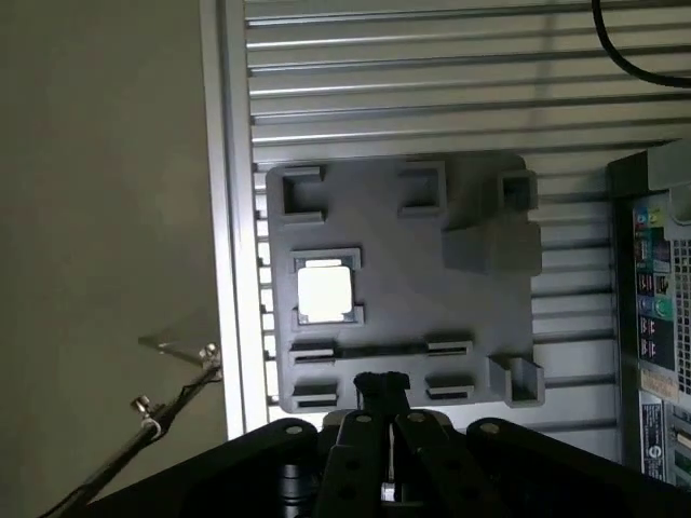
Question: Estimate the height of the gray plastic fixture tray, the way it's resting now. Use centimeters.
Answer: Approximately 14.6cm

